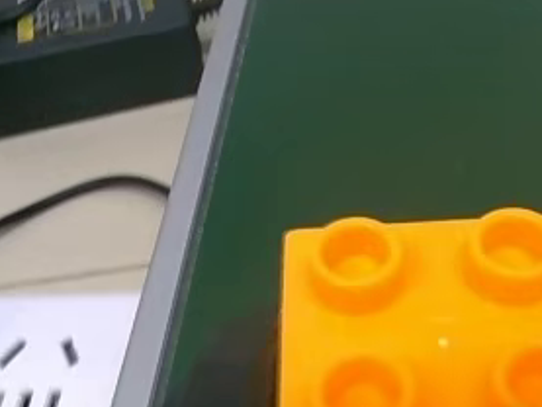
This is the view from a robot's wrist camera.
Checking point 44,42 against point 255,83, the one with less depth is point 255,83.
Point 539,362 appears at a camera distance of 0.07 m.
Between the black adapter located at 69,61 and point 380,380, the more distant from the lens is the black adapter located at 69,61.
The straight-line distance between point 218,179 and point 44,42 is 0.17 m.
